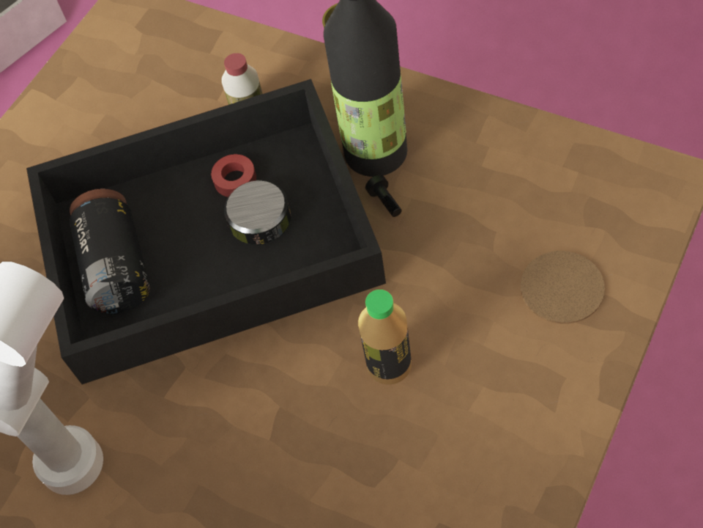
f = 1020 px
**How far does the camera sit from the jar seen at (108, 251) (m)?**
1.27

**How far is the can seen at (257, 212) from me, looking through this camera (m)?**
1.33

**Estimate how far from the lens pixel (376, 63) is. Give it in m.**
1.21

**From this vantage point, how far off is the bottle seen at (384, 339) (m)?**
1.13

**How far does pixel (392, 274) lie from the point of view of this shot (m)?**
1.31

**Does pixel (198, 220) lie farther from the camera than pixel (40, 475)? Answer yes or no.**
Yes

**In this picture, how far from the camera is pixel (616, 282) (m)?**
1.27

